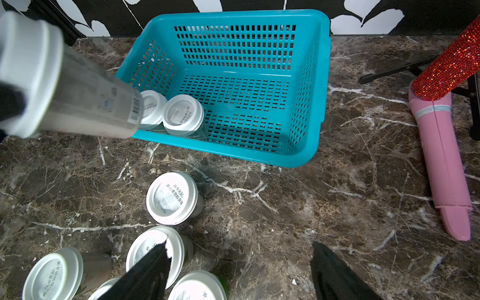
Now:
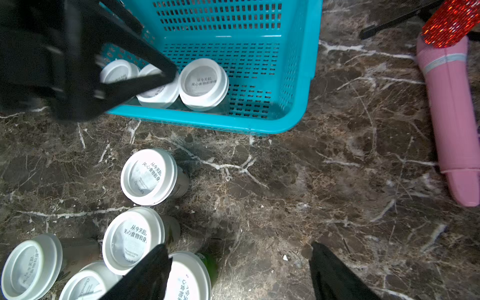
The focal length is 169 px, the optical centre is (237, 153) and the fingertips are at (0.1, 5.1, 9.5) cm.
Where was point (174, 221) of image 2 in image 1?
[189, 240]
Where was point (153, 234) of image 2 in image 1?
[175, 253]
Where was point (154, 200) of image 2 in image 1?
[176, 220]
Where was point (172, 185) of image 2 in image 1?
[193, 207]
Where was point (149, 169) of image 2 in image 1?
[171, 190]
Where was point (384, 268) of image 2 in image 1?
[387, 296]
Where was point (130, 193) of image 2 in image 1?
[155, 213]
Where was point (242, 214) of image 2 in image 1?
[253, 237]
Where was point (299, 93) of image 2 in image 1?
[311, 133]
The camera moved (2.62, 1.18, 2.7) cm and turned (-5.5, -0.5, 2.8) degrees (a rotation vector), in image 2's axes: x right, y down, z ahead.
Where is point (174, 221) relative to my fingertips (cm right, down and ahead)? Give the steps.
Same point in image 1: (189, 240)
Lens distortion: small
Without the rotation = (189, 240) rotated by (5.5, 0.5, -2.8) degrees = (196, 222)
Shift in x = 196 - 174 = 22 px
Pixels from centre = 196 - 237 = -41 px
Depth = (focal length · move right - pixels from centre · move ahead) / shift = (169 · 2.62 - (-41) · 2.7) / 22 = (442.78 - (-110.7)) / 22 = 553.48 / 22 = 25.2 cm
Right of the camera ≈ -9.4 cm
Down from the camera ≈ 9.4 cm
Offset = (right, down, depth) - fingertips = (-9.4, 9.4, 25.2) - (0.1, 5.1, 9.5) = (-9.5, 4.3, 15.7) cm
Between the fingers? no
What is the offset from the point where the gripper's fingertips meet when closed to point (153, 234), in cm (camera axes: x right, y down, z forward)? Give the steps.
Same point in image 1: (175, 253)
Lens distortion: small
Without the rotation = (175, 253) rotated by (5.5, 0.5, -2.8) degrees = (184, 235)
Shift in x = 184 - 153 = 31 px
Pixels from centre = 184 - 237 = -53 px
Depth = (focal length · move right - pixels from centre · move ahead) / shift = (169 · 2.62 - (-53) · 2.7) / 31 = (442.78 - (-143.1)) / 31 = 585.88 / 31 = 18.9 cm
Right of the camera ≈ -9.5 cm
Down from the camera ≈ 8.4 cm
Offset = (right, down, depth) - fingertips = (-9.5, 8.4, 18.9) - (0.1, 5.1, 9.5) = (-9.6, 3.3, 9.4) cm
Between the fingers? no
